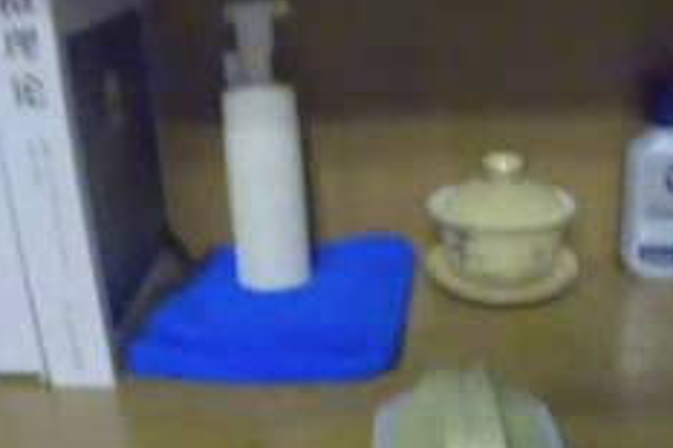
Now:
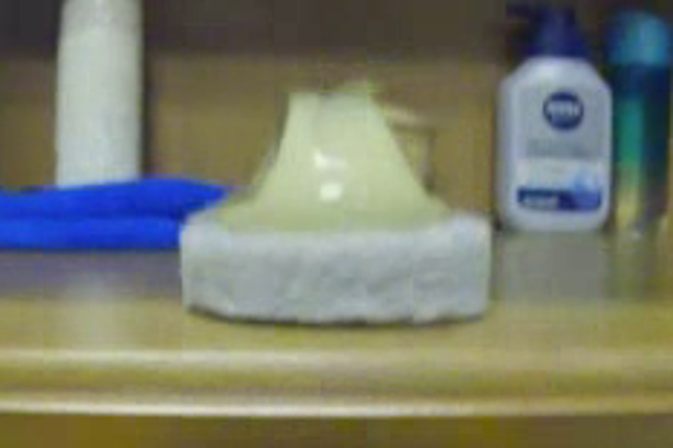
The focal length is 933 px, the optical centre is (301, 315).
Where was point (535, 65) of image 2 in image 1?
[660, 136]
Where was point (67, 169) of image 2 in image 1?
[245, 254]
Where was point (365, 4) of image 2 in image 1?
[501, 58]
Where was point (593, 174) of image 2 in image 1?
out of view
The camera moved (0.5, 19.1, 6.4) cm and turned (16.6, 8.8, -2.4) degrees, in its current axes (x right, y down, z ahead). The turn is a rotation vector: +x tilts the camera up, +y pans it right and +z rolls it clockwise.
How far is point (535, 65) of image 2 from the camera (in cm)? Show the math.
Same point in image 1: (660, 136)
Lens distortion: too large to triangulate
Depth ≈ 46.1 cm
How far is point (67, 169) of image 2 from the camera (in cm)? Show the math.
Same point in image 1: (245, 254)
Lens distortion: too large to triangulate
Depth ≈ 45.4 cm
